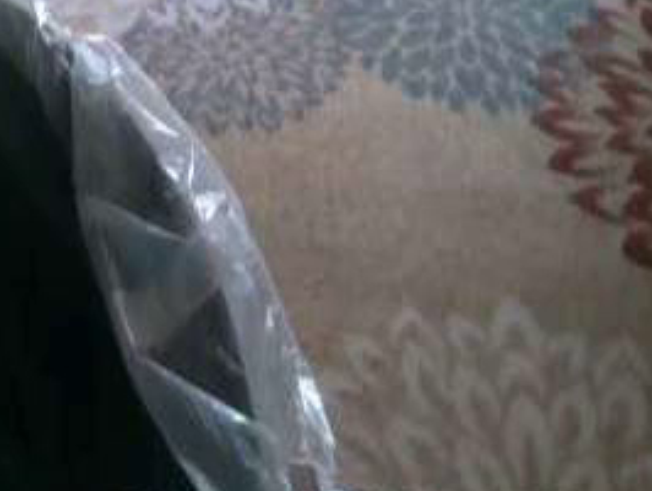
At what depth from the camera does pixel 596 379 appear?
0.715m

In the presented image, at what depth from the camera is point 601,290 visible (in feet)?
2.566

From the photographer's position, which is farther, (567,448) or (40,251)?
(567,448)

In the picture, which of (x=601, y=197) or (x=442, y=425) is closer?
(x=442, y=425)

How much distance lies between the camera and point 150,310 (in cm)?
17.6

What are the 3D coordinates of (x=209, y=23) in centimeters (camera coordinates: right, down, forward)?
(-15.2, -21.5, 102.1)

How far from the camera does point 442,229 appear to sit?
0.817m

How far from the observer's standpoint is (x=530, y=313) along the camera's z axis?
757 mm

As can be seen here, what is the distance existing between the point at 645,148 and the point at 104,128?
33.06 inches

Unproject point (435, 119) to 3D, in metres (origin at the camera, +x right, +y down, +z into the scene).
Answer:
(0.120, -0.107, 0.929)

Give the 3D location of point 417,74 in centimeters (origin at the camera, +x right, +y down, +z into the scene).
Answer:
(10.7, -15.4, 98.3)

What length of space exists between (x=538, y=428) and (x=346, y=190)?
0.881 feet

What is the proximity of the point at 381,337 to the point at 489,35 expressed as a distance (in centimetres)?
44.4

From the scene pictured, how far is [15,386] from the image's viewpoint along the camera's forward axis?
8.06 inches

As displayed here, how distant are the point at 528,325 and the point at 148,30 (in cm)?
54.2

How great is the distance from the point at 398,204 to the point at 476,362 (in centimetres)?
16.7

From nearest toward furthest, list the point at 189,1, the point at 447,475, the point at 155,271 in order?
1. the point at 155,271
2. the point at 447,475
3. the point at 189,1

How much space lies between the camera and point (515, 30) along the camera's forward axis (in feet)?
3.462

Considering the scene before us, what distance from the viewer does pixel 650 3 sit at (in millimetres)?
1120

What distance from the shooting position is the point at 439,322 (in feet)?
2.424

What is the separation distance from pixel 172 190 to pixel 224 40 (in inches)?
33.14

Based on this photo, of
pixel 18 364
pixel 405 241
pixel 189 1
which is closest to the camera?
pixel 18 364

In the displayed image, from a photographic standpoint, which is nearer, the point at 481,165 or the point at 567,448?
the point at 567,448
